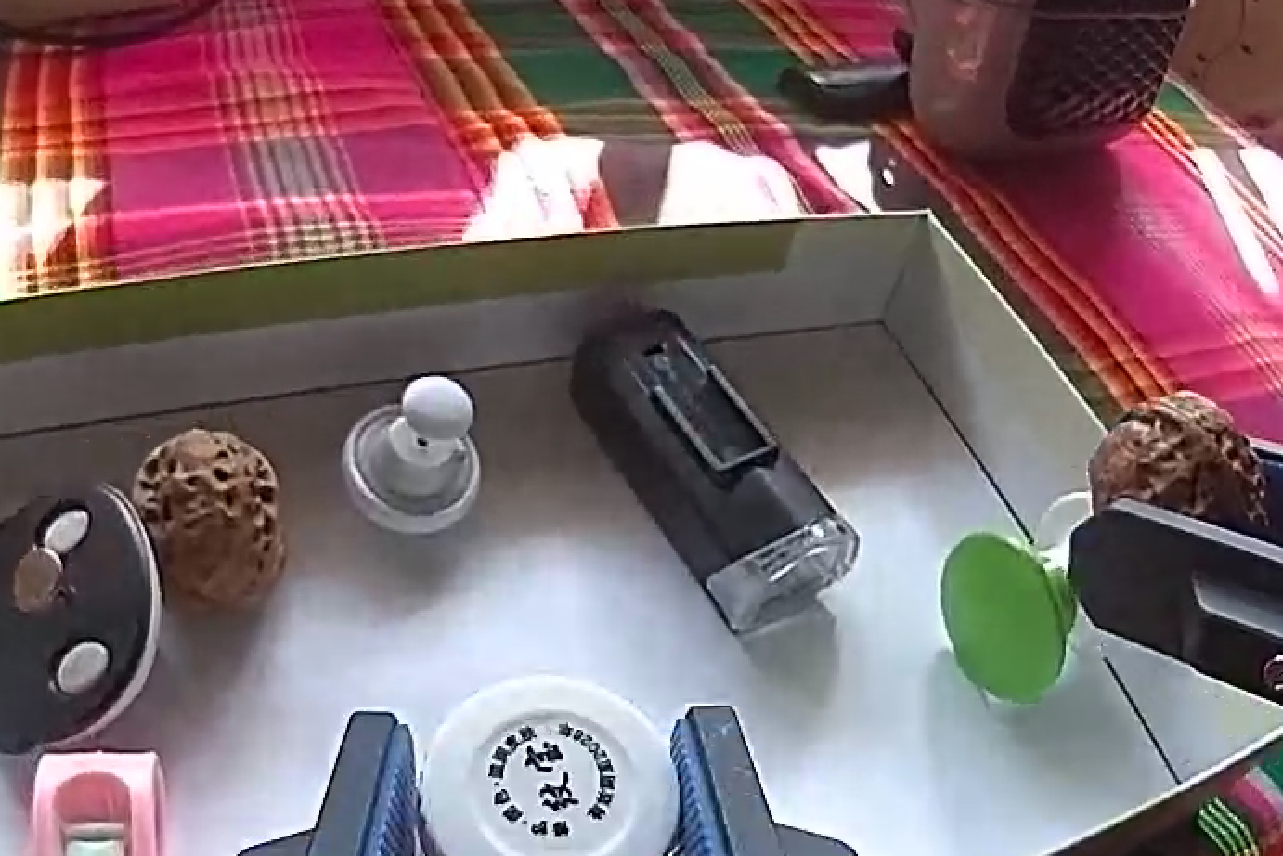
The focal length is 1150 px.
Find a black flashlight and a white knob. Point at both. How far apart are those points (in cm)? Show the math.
Black flashlight: at (710, 474), depth ≈ 21.0 cm
White knob: at (418, 455), depth ≈ 20.4 cm
Gap in the image plane ≈ 5.3 cm
Depth gap = 21.0 - 20.4 = 0.6 cm
Distance = √(gap in the image plane² + depth gap²) = √(5.3² + 0.6²) = 5.3 cm
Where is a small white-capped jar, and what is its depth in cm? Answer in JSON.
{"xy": [543, 803], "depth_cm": 11.0}
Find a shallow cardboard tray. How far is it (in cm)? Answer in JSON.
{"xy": [984, 344], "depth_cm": 24.2}
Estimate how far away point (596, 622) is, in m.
0.207
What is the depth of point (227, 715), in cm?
18.4
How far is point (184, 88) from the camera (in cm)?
31.4
